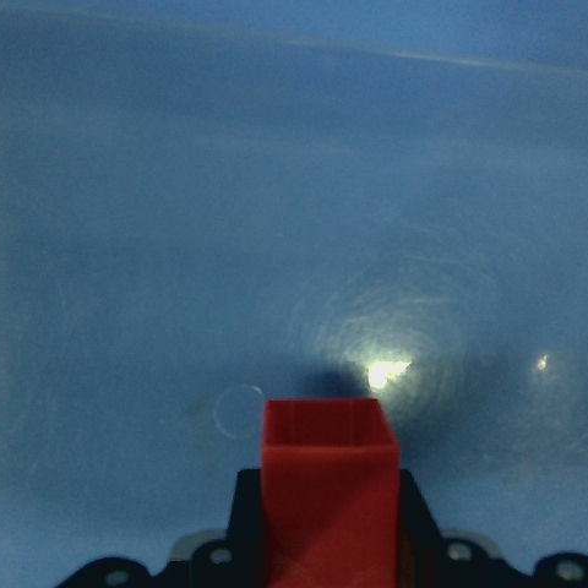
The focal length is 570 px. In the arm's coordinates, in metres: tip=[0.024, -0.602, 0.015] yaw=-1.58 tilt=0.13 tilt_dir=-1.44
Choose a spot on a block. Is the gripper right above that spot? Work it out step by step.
Block: at (328, 484)
Where the gripper would land: (329, 499)
Error right in the image ≈ -0.005 m
Error up in the image ≈ 0.016 m
Image right, in the arm's axes = (cos(yaw), sin(yaw)) = (cos(-1.58), sin(-1.58)) = (-0.009, -1.000)
Image up, in the arm's axes = (-sin(yaw), cos(yaw)) = (1.000, -0.009)
Move = error right × image right + error up × image up = -0.005 × (-0.009, -1.000) + 0.016 × (1.000, -0.009) = (0.016, 0.005) m
New position = tip + move = (0.024, -0.602) + (0.016, 0.005) = (0.040, -0.597) m
Length of the move = √(0.016² + 0.005²) = 0.017 m
Lined up (within 0.02 m)? 0.017 < 0.02, so yes
